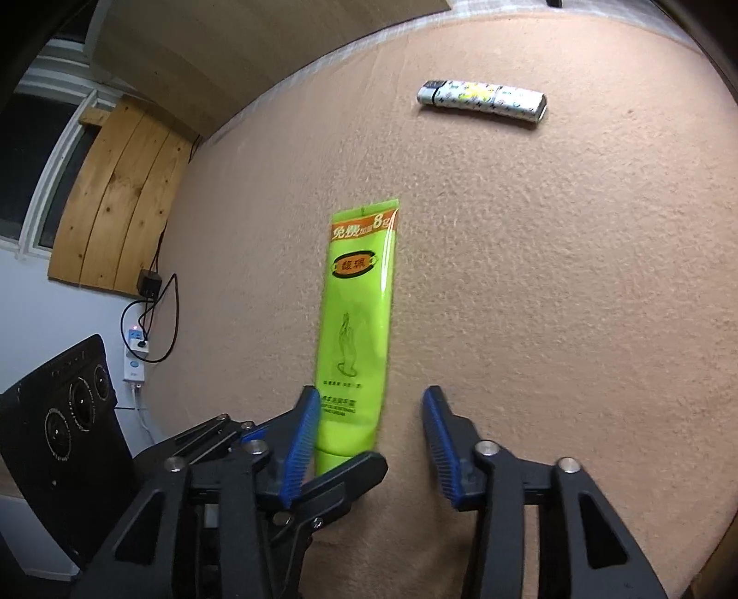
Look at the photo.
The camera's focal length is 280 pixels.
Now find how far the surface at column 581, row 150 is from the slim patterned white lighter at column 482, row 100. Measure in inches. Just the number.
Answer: 2.5
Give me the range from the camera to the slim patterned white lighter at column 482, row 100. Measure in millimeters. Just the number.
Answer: 117
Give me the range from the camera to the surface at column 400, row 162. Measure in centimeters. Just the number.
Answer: 15.5
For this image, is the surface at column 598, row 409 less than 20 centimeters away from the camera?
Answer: Yes.
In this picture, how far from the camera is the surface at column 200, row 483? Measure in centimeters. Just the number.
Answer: 6.3
